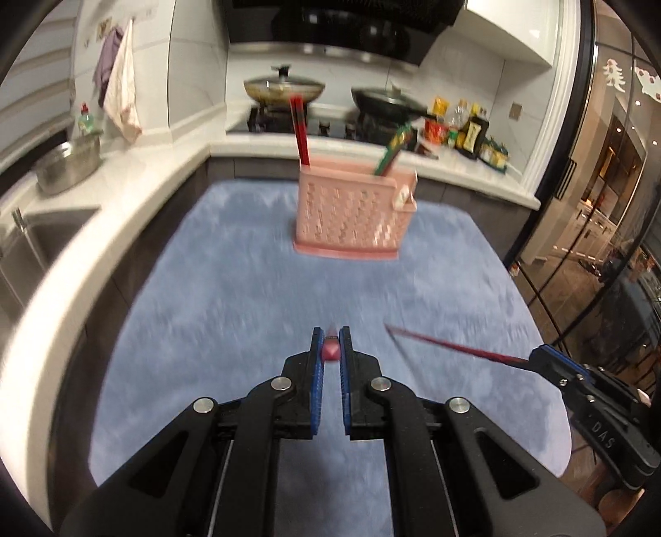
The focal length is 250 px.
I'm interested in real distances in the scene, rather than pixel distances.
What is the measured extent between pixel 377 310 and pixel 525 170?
44.21 inches

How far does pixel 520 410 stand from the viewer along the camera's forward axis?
0.812 feet

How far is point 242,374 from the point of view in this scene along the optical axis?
259mm

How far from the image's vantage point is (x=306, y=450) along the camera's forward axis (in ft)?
0.688

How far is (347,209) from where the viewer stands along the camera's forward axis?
1.197ft

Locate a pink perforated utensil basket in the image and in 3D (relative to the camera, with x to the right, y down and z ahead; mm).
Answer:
(351, 215), at (30, -79, 374)

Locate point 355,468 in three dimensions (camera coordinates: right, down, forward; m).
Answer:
(0.025, 0.205, 0.200)

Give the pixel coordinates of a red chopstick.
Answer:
(330,352)

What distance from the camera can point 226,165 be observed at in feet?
2.286

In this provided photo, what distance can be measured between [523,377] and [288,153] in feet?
2.549

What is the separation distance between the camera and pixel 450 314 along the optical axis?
36.8cm

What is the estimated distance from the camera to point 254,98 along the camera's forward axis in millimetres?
755

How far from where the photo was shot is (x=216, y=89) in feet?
2.781

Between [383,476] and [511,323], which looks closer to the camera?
[383,476]

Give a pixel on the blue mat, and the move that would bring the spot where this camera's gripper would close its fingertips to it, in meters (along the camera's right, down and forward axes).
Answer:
(231, 314), offset (-0.131, 0.026, 0.183)

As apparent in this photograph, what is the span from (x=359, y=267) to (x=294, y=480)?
32.5cm

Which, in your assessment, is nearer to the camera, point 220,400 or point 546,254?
point 220,400

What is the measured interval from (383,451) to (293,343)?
0.168 meters

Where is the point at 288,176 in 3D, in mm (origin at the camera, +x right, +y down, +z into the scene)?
(-133, -286, 750)

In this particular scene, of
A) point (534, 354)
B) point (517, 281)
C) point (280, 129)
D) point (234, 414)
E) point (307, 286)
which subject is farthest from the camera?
point (517, 281)
